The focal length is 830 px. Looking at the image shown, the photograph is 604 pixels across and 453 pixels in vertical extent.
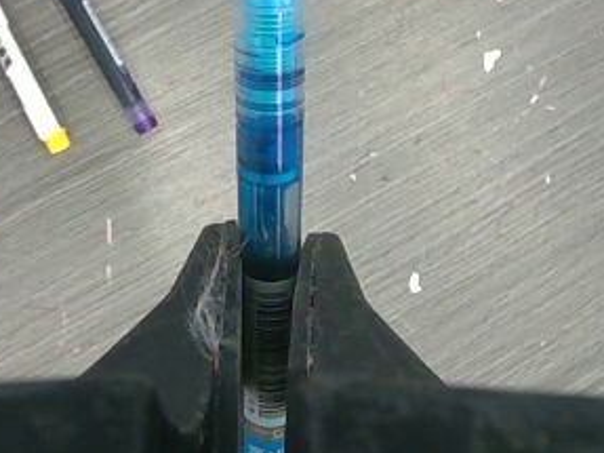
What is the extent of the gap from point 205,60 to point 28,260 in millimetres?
110

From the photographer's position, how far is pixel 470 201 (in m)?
0.380

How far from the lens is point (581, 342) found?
16.02 inches

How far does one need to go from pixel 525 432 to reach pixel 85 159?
31.4 cm

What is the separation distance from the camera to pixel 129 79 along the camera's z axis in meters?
0.328

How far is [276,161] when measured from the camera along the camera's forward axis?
12.0 cm

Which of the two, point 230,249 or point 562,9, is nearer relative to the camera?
point 230,249

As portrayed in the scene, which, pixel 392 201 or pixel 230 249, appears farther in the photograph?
pixel 392 201

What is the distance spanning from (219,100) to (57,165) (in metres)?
0.072

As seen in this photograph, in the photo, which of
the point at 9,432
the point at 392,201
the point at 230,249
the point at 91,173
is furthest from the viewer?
the point at 392,201

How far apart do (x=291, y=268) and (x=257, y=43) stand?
0.037m

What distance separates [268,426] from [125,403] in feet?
0.354

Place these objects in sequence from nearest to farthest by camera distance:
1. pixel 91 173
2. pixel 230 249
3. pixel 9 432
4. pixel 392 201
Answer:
pixel 9 432, pixel 230 249, pixel 91 173, pixel 392 201

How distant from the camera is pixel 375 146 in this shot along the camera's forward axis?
364 millimetres

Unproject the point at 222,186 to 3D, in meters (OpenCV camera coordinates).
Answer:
(-0.034, -0.017, 0.351)

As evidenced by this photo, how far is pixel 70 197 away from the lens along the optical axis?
336 mm

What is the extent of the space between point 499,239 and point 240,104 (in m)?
0.288

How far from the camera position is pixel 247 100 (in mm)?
116

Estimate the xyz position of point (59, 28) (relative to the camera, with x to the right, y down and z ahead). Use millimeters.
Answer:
(-97, -79, 323)

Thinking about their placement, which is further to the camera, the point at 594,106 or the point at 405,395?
the point at 594,106

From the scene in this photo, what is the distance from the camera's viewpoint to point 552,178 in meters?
0.389

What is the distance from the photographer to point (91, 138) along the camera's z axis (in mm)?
333

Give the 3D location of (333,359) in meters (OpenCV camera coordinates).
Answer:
(0.003, 0.014, 0.091)
